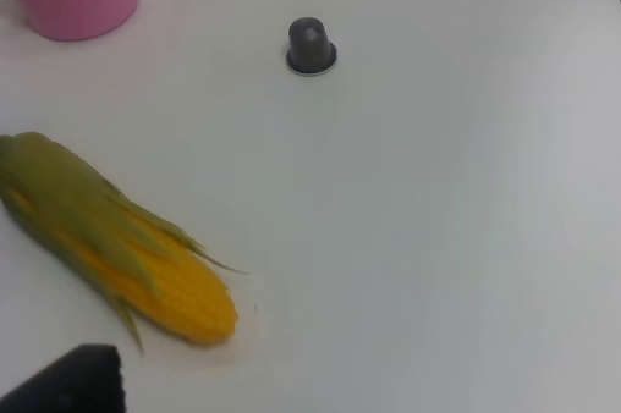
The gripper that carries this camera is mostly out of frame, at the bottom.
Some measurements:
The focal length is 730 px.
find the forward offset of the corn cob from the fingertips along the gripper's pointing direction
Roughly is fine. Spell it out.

eleven inches

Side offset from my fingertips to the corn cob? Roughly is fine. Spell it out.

six inches to the left

